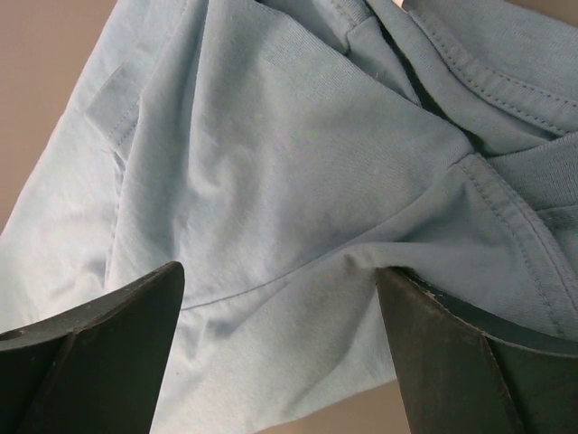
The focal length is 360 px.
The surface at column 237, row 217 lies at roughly sixteen centimetres from the camera.
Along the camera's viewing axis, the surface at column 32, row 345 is six centimetres out.
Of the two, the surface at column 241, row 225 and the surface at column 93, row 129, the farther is the surface at column 93, row 129.
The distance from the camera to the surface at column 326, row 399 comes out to sixteen centimetres.
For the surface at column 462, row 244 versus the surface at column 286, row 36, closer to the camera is the surface at column 462, row 244.
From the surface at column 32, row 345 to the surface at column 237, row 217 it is eleven centimetres.
